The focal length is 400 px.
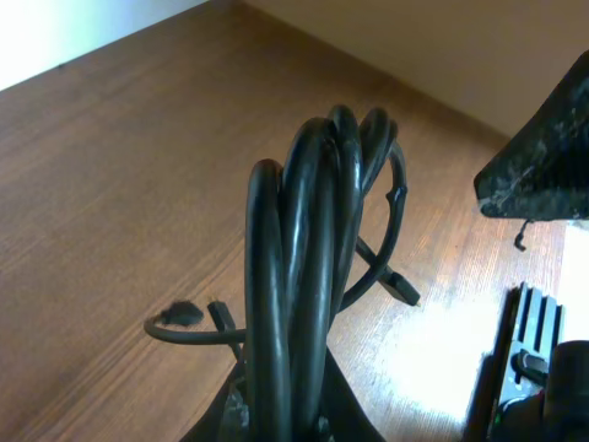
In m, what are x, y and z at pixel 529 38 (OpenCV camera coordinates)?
(0.391, -0.303, 0.656)

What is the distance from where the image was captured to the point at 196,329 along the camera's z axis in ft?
1.35

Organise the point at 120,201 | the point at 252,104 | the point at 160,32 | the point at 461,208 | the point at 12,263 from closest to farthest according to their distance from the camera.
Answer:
the point at 12,263, the point at 120,201, the point at 461,208, the point at 252,104, the point at 160,32

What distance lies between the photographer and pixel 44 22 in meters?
0.56

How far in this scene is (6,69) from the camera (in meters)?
0.55

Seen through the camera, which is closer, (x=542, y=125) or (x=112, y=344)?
(x=542, y=125)

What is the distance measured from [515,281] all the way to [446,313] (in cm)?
13.5

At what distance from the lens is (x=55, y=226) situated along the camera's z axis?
449 mm

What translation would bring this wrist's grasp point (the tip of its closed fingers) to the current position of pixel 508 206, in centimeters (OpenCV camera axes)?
(7.7, -3.9, 4.6)

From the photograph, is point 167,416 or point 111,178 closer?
point 167,416

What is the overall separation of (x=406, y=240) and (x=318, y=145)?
0.48 metres

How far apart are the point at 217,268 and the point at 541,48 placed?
0.64m

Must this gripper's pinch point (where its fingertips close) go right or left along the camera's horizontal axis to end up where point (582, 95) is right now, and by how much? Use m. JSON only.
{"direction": "right", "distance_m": 0.101}

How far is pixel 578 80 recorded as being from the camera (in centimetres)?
13.8

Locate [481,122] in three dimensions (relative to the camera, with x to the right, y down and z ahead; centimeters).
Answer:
(36.8, -19.4, 78.0)

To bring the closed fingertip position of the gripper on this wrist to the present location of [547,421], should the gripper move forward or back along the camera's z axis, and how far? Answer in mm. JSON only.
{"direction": "forward", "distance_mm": 213}

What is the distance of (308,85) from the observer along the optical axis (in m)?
0.73

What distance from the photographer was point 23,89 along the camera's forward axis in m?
0.57

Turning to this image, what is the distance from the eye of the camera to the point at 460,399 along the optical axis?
42.7cm

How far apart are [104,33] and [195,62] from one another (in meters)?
0.15

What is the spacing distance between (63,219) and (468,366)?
19.46 inches

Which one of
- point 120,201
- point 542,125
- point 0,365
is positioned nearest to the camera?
point 542,125

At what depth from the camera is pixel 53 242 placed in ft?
1.43

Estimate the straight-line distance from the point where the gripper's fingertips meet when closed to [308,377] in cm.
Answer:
2.1

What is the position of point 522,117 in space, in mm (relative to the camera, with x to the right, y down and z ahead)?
(424, -193, 736)

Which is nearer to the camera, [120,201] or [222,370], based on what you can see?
[222,370]

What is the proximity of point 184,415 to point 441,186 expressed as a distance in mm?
492
